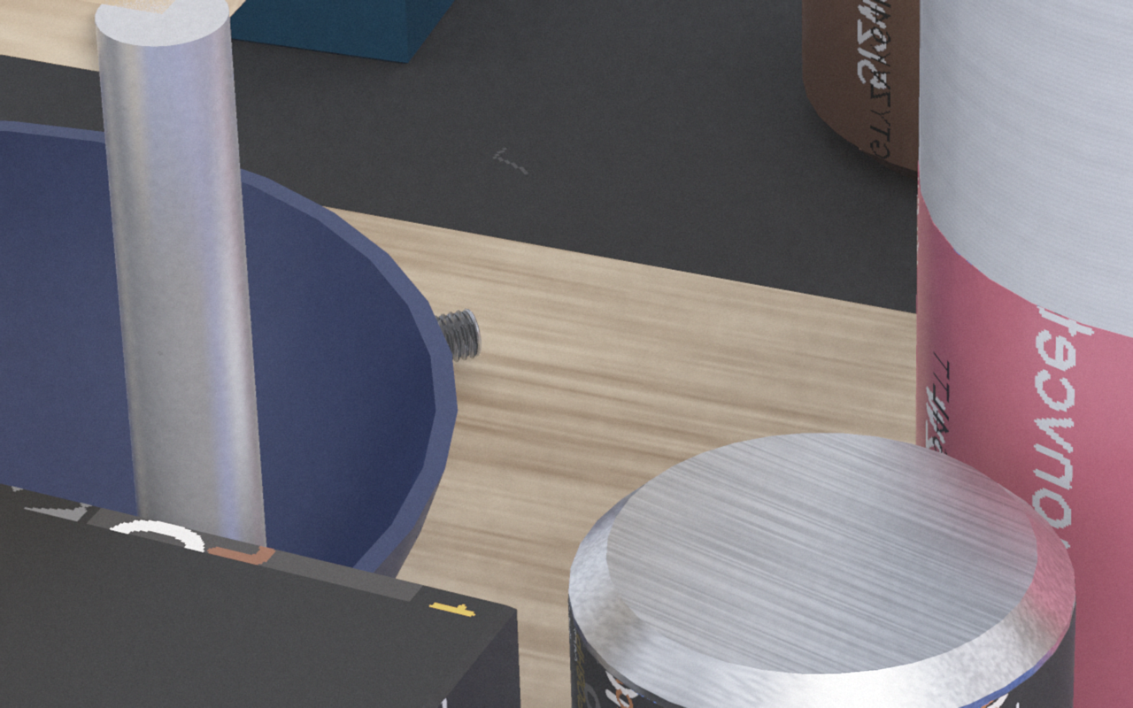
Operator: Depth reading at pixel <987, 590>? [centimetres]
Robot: 54.1
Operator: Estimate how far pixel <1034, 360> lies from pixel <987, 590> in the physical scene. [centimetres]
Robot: 3.2
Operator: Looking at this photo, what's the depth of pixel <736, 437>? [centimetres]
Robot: 79.9
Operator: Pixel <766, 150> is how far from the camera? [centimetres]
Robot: 88.8
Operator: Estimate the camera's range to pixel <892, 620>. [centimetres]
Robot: 53.7
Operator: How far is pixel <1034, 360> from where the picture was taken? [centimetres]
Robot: 56.1
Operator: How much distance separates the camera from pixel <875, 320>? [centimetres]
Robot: 82.6
